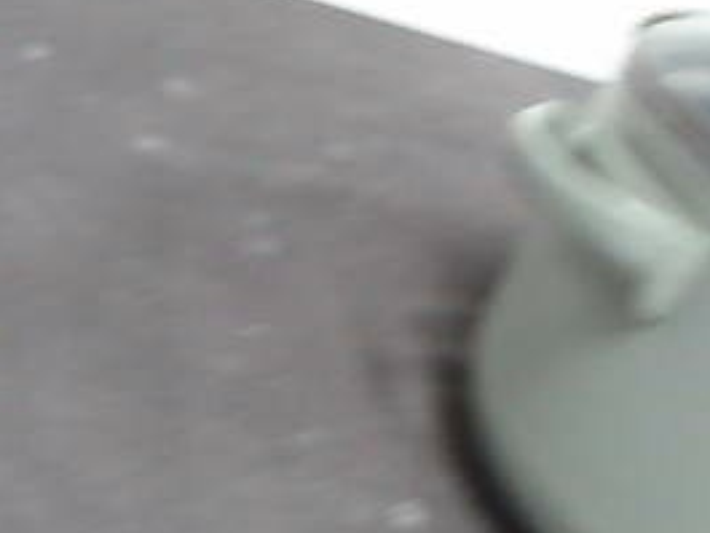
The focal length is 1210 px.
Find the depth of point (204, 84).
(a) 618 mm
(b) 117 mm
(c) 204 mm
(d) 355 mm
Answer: (a)
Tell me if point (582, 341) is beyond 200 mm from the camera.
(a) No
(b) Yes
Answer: (b)
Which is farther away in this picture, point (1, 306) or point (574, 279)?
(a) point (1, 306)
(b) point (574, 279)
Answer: (a)
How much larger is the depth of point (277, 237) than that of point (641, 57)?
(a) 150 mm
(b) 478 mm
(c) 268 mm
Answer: (a)
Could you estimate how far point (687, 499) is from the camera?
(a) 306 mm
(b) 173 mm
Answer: (a)
